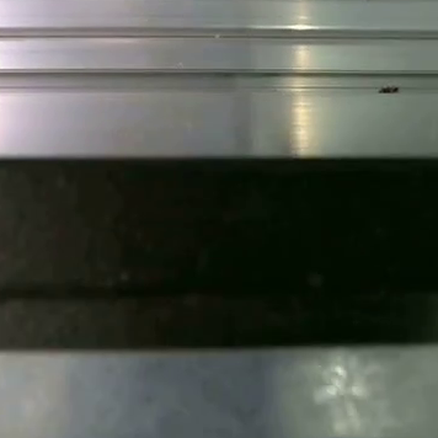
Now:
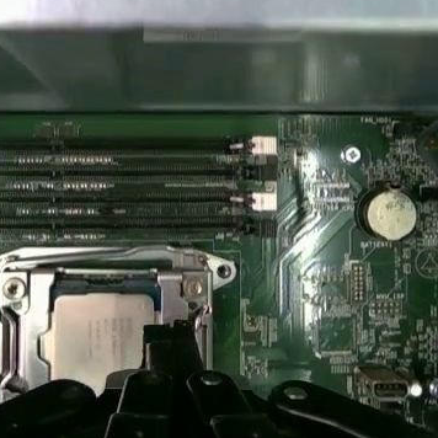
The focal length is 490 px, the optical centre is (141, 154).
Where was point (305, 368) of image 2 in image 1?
out of view
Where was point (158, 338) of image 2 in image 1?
out of view
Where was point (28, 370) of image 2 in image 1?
out of view
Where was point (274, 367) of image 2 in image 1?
out of view
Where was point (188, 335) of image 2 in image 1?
out of view
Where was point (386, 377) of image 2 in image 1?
out of view
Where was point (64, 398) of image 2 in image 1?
on the gripper
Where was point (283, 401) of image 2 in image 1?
on the gripper
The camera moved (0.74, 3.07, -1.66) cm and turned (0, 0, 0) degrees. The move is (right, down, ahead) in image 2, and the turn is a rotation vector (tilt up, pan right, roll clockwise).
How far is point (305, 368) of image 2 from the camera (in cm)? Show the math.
In image 1: out of view, so can't triangulate
Depth by eye ≈ 19.5 cm
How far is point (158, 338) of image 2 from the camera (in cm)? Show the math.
In image 1: out of view, so can't triangulate
Depth by eye ≈ 14.3 cm
